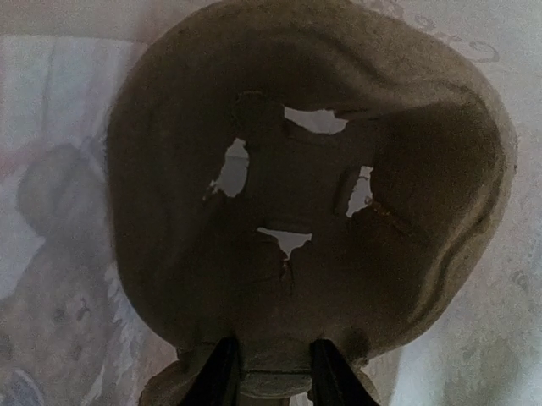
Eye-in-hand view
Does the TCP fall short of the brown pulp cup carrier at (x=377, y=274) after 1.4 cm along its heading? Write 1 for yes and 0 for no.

1

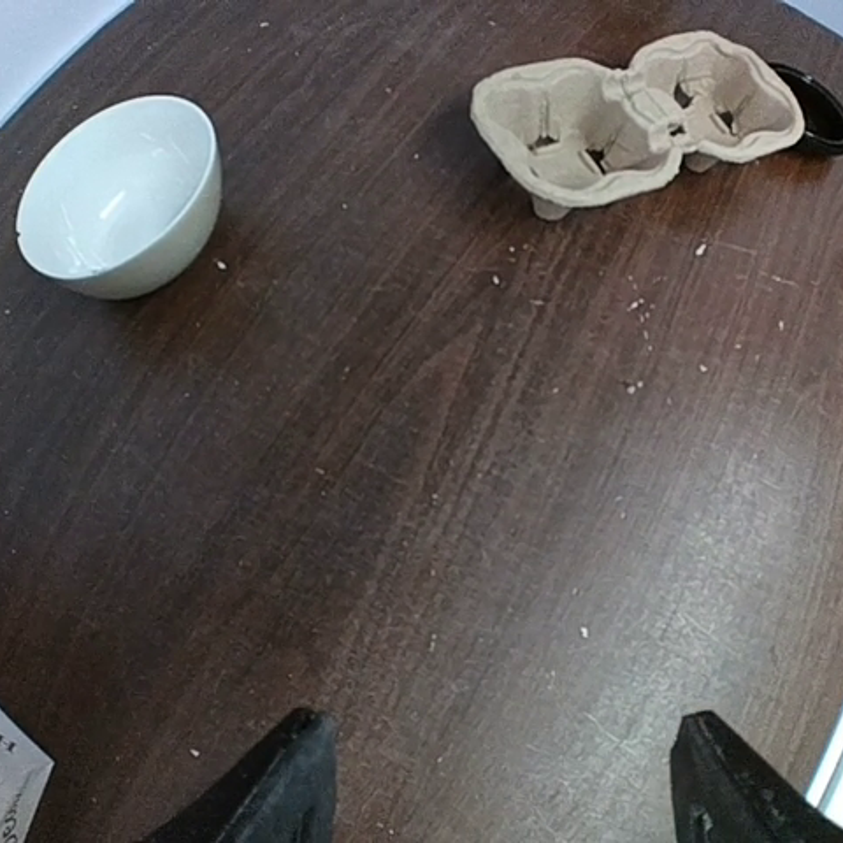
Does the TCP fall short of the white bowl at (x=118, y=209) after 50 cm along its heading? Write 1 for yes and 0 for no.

0

